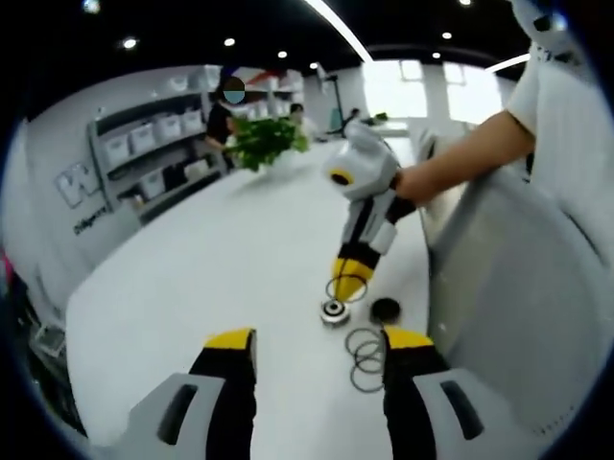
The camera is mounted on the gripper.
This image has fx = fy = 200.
Operator: Point <172, 219> is how far from the camera? Give it in centimeters. Tell me briefly.
Robot: Point <172, 219> appears at a camera distance of 78.9cm.
Operator: Estimate the distance that separates point <172, 219> and point <299, 374>. Give it in centimeters. Tell me briefly.
Robot: Measured in 3D, the distance from point <172, 219> to point <299, 374> is 90.1cm.
Operator: Range to point <177, 254>? Give it in centimeters. Tell me briefly.
Robot: Point <177, 254> has a depth from the camera of 50.0cm.
Operator: Find the depth of point <299, 374>. Give it in centimeters. Tell me briefly.
Robot: The estimated depth of point <299, 374> from the camera is 20.1cm.
Operator: Find the depth of point <172, 148>. Give it in centimeters. Tell me briefly.
Robot: Along the camera's viewing axis, point <172, 148> is 197.8cm out.
Operator: Let me know the depth of point <480, 160>. Give it in centimeters. Tell me briefly.
Robot: The camera depth at point <480, 160> is 20.2cm.
